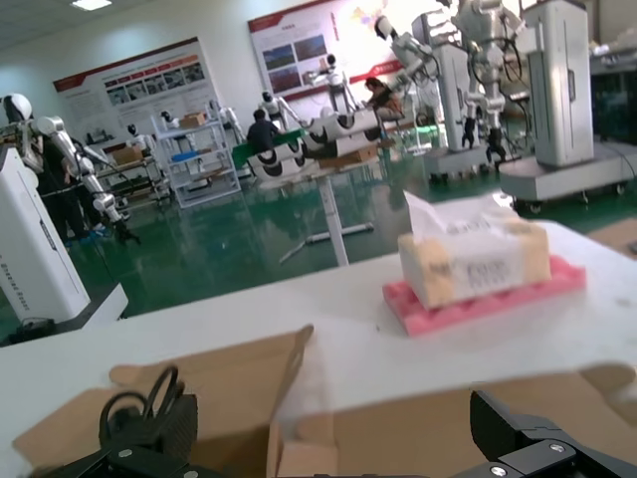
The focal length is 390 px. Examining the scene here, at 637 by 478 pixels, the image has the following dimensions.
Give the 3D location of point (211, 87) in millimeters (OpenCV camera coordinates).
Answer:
(-1568, -2211, 5589)

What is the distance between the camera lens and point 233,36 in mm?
5459

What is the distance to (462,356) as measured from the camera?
0.430m

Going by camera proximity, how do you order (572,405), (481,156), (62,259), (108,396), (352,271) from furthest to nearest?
(481,156), (62,259), (352,271), (108,396), (572,405)

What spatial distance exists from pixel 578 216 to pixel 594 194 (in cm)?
28.6

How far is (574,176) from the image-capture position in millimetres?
2238

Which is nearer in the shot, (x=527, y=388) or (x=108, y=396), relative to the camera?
(x=527, y=388)

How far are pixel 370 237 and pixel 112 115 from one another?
15.510 ft

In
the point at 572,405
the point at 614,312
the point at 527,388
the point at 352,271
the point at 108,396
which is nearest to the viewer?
the point at 572,405

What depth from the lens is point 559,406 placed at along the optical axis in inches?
12.72

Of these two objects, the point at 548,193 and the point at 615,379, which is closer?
the point at 615,379

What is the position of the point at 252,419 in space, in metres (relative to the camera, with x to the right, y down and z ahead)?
(-0.062, 0.164, 0.356)

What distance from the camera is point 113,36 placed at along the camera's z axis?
211.77 inches

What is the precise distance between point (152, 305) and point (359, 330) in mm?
2492

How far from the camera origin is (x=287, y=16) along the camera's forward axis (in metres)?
5.399

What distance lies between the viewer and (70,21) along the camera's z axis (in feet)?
17.410

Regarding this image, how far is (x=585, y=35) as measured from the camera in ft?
7.125

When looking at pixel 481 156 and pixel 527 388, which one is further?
pixel 481 156

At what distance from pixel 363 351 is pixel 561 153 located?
7.808 feet

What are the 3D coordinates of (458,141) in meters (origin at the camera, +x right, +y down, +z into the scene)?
(1.180, -0.846, 3.329)

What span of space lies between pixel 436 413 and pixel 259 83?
231.66 inches

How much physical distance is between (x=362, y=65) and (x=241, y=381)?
583.2 cm

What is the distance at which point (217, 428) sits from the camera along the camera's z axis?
35.5cm
